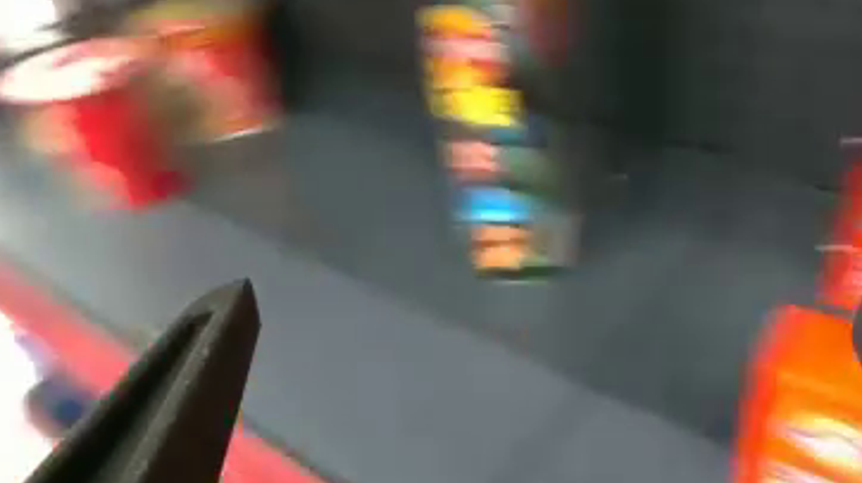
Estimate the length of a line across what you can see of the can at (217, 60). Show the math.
Actual span ~ 8.0 cm
Edges: (164, 71), (267, 51)
Span in pixels = sqrt((267 - 164)**2 + (71 - 51)**2) = 105 px
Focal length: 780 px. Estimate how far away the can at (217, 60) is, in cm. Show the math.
Depth = focal length * actual span / span in pixels = 780 * 8.0 / 105 = 59.4 cm
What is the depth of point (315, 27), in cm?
62.2
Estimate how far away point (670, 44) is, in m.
0.446
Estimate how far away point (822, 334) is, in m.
0.295
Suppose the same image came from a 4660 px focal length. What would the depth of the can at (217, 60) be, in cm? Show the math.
Depth = focal length * actual span / span in pixels = 4660 * 8.0 / 105 = 355.0 cm
